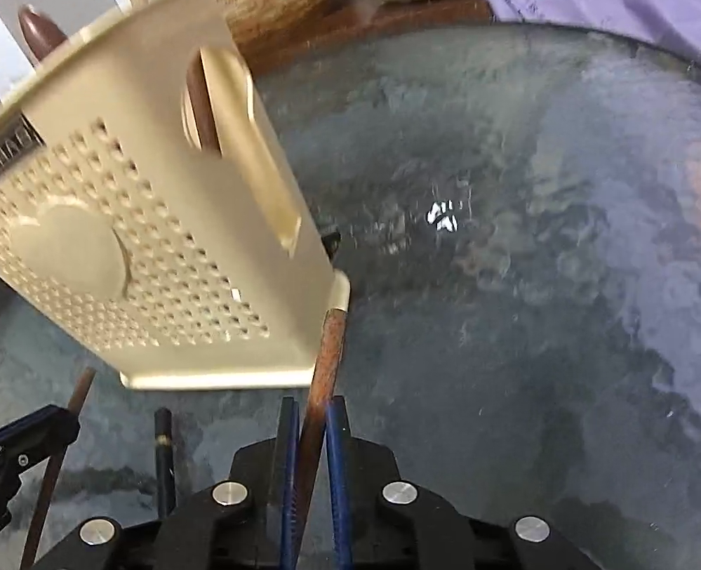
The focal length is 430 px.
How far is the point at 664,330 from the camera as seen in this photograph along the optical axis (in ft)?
0.47

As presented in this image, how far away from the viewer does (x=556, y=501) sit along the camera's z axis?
12.0 centimetres

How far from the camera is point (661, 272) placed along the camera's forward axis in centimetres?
15.9

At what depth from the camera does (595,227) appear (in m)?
0.19

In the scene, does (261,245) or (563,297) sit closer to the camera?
(261,245)

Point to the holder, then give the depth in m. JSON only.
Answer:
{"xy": [142, 264], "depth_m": 0.135}

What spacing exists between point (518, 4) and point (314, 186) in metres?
0.47

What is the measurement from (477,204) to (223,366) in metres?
0.15

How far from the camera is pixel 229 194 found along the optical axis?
0.389ft

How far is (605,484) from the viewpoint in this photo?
117 mm

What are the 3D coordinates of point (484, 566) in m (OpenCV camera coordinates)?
(0.025, 0.049, 0.062)

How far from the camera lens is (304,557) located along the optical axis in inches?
5.23

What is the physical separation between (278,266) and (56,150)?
0.267 ft

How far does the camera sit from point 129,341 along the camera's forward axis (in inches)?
7.10

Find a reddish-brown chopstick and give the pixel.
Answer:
[323,363]

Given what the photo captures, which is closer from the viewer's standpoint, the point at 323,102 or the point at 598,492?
the point at 598,492

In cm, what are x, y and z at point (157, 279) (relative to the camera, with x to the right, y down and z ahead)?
(-6.7, -0.2, 14.1)

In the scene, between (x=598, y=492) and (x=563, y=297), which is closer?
(x=598, y=492)

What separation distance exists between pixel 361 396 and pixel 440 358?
36mm
